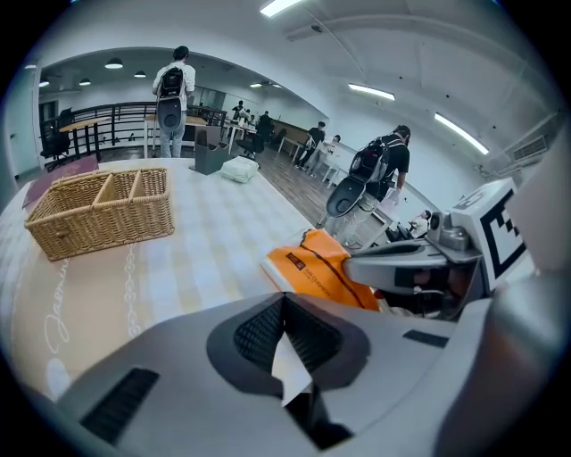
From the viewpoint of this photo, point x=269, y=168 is 10.8 feet away.
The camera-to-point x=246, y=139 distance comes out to 9.5 feet.
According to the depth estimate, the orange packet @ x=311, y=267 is 0.5 feet from the camera.
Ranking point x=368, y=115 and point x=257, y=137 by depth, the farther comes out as point x=368, y=115.
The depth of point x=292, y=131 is 14.9 feet.
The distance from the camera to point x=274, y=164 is 12.1 feet.
